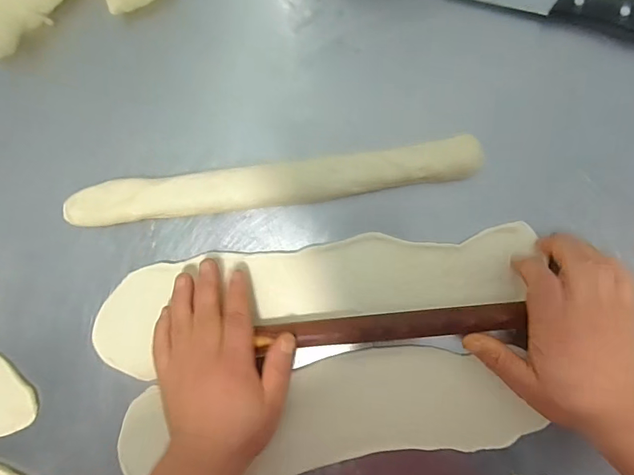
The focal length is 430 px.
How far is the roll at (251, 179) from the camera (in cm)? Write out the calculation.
Opposite edges: (63, 209), (483, 158)
True span ≈ 36.1 cm
Apparent span = √((483 - 63)² + (209 - 158)²) = 423 px
Depth = focal length × true span / apparent span = 430 × 36.1 / 423 = 36.7 cm
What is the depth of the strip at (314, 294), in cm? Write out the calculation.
Opposite edges: (92, 337), (536, 238)
True span ≈ 39.8 cm
Apparent span = √((536 - 92)² + (337 - 238)²) = 455 px
Depth = focal length × true span / apparent span = 430 × 39.8 / 455 = 37.6 cm
